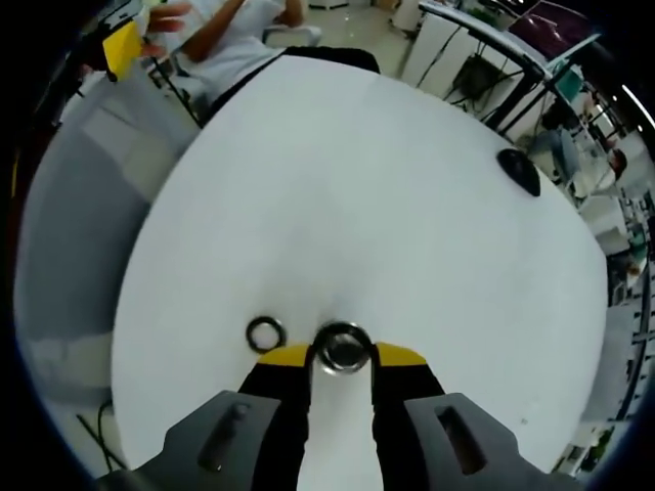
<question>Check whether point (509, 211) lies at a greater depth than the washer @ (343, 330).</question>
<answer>yes</answer>
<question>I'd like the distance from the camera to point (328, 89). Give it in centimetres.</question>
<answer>25cm</answer>
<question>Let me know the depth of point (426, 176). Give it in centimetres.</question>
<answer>22cm</answer>
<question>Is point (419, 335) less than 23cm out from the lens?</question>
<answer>yes</answer>
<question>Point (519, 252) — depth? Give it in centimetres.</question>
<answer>21cm</answer>
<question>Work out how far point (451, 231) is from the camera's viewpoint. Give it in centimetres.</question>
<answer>21cm</answer>
